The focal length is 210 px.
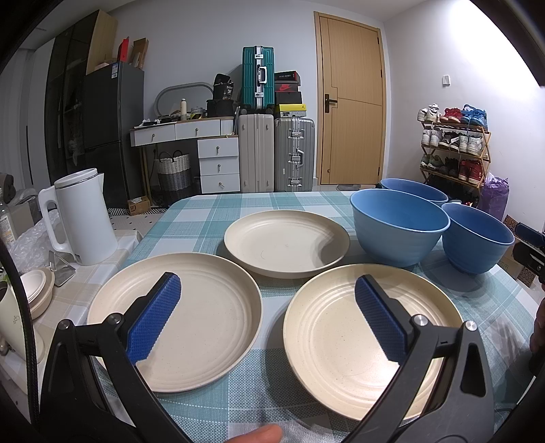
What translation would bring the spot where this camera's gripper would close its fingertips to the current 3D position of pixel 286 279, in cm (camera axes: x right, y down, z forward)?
(2.9, 6.7, 17.6)

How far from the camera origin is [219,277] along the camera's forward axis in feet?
0.941

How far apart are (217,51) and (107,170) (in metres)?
2.013

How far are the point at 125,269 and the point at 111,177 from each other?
7.307 feet

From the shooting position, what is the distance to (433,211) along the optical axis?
316mm

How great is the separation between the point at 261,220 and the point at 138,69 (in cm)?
284.5

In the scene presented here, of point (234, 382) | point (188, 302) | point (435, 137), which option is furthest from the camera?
point (435, 137)

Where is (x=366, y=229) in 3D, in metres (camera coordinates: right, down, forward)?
(0.151, 0.025, 0.293)

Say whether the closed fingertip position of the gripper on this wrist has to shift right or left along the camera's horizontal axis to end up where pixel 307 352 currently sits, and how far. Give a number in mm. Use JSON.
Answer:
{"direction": "right", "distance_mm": 41}

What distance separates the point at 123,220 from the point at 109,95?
1415mm

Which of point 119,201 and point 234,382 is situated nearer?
point 234,382

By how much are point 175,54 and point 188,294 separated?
3.039m

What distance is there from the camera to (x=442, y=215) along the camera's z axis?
28.1 cm

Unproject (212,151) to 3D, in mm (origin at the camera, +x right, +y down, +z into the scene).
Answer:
(-568, -628, 2027)

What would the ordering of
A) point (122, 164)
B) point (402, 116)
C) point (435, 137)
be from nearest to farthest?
point (435, 137), point (122, 164), point (402, 116)

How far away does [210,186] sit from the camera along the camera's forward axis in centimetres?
218.3

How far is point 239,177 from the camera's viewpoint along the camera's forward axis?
2170mm

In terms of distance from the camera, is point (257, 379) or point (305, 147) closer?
point (257, 379)

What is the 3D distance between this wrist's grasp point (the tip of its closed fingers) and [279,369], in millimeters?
131

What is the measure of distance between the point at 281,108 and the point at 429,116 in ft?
5.284

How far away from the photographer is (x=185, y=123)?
1.865m

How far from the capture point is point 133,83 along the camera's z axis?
1.778m

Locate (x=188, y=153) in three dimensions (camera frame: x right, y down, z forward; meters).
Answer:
(-0.952, -0.714, 2.310)

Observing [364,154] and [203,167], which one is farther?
[364,154]

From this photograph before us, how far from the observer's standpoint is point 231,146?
79.69 inches

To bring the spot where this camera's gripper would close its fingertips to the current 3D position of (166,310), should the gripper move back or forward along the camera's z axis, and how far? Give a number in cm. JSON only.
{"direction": "back", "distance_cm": 4.1}

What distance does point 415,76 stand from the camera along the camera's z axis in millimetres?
1826
